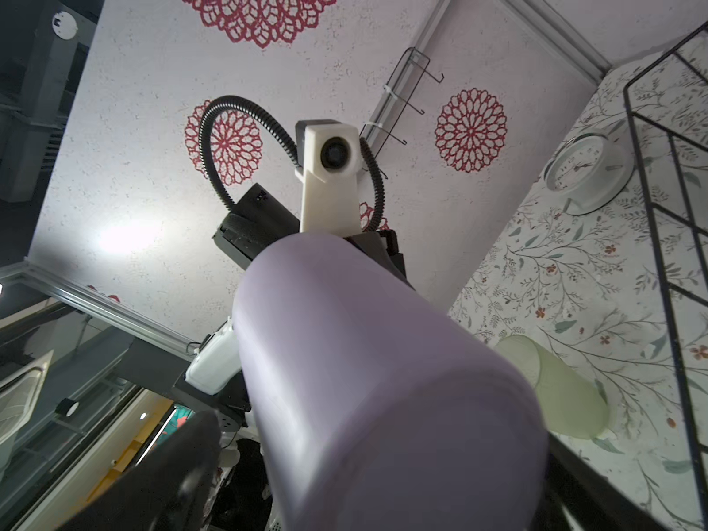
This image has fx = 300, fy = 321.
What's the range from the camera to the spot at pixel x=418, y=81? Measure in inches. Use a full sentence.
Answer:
Measured from the camera, the spot at pixel x=418, y=81 is 23.7 in away.
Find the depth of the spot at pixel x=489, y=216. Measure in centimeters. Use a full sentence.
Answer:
Measured from the camera, the spot at pixel x=489, y=216 is 72.9 cm away.
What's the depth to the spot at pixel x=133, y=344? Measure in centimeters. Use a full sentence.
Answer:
From the lens, the spot at pixel x=133, y=344 is about 85.2 cm away.
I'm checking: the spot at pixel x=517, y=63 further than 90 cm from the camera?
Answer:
no
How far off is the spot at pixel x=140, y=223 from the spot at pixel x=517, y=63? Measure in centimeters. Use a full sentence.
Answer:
Going straight from the spot at pixel x=517, y=63 to the spot at pixel x=140, y=223 covers 92.6 cm.
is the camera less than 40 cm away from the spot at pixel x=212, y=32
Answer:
no
